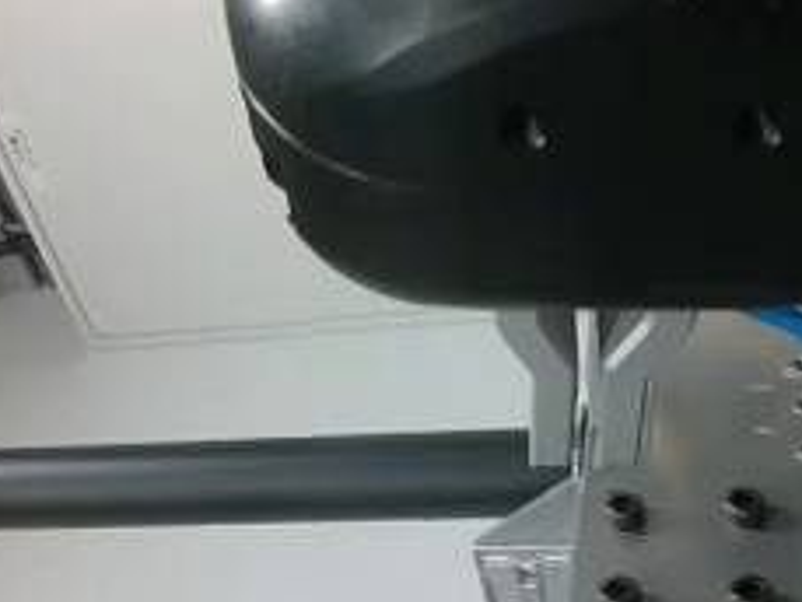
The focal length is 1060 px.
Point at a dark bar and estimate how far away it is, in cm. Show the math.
Pixel: (372, 477)
Opposite edges: (153, 444), (156, 524)
Apparent span = sqrt((156 - 153)**2 + (524 - 444)**2) = 80 px
Real span ~ 2.9 cm
Distance = focal length * real span / apparent span = 1060 * 2.9 / 80 = 38.4 cm
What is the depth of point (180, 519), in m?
0.376
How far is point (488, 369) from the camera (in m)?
1.529
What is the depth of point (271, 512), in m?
0.368
